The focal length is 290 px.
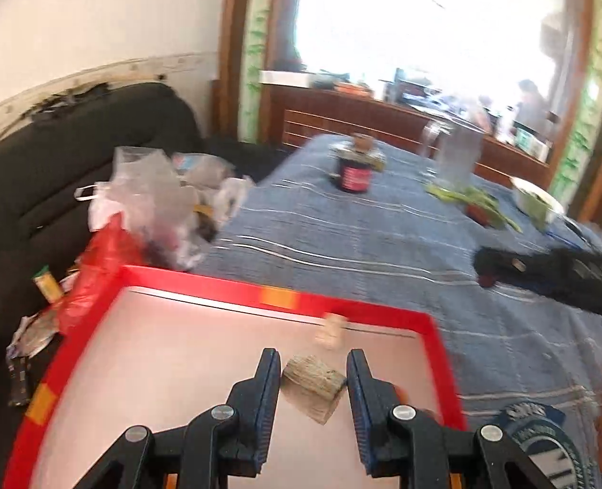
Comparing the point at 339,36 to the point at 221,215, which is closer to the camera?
the point at 221,215

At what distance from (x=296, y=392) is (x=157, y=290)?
0.158 meters

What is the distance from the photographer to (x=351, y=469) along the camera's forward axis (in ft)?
0.425

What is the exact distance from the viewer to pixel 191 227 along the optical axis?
2.371 feet

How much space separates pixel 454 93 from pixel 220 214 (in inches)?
38.96

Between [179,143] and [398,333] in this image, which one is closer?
[398,333]

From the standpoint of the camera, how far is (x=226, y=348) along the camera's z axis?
19.1cm

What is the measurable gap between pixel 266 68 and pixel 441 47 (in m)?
0.734

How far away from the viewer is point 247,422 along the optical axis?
7.1cm

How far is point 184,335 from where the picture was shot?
193 mm

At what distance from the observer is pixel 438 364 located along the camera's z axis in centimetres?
18.5

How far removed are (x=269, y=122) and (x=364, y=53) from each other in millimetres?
534

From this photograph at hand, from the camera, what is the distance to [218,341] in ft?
0.640

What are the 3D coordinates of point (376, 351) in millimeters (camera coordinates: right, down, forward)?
(57, 81, 207)

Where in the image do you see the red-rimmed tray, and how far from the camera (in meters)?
(364, 309), 0.214 meters

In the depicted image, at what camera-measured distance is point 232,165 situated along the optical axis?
3.515ft

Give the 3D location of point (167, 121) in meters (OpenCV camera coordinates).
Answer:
(-0.529, -0.505, 1.019)

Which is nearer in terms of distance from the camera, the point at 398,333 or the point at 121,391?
the point at 121,391
